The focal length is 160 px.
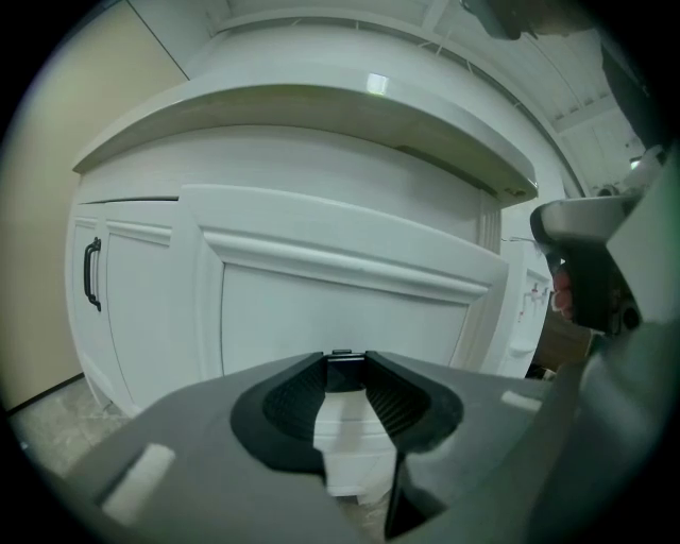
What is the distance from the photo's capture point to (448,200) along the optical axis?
156mm

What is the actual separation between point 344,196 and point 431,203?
9.6 centimetres

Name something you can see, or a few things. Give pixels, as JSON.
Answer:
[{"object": "black handle", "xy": [87, 267]}]

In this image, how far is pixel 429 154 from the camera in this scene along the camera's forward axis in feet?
0.459

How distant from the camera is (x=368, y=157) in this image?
0.472 feet

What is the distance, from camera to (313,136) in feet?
0.449

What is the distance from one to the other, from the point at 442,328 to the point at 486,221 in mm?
151

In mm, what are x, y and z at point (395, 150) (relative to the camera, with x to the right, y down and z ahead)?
(60, -134, 146)

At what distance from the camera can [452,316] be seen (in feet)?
0.492

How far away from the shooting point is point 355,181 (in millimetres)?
145

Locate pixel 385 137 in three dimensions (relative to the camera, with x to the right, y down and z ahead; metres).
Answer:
(0.045, -0.140, 0.134)

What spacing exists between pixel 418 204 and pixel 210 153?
0.781 ft

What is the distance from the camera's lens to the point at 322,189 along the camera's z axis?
0.143 m

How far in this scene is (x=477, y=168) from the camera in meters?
0.131

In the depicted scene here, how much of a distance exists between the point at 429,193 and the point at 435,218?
0.092 feet
